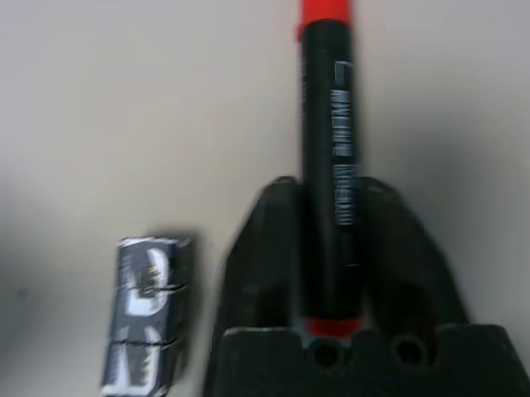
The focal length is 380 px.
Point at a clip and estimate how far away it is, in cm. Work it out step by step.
Position in the image: (147, 312)
Edges: (112, 311), (193, 320)
Span in pixels = sqrt((193 - 112)**2 + (320 - 311)**2) = 81 px
Real span ~ 2.3 cm
Distance from the camera = focal length * real span / span in pixels = 380 * 2.3 / 81 = 10.8 cm
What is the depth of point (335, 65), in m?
0.11
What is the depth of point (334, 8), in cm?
11.5
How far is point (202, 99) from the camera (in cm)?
12.5
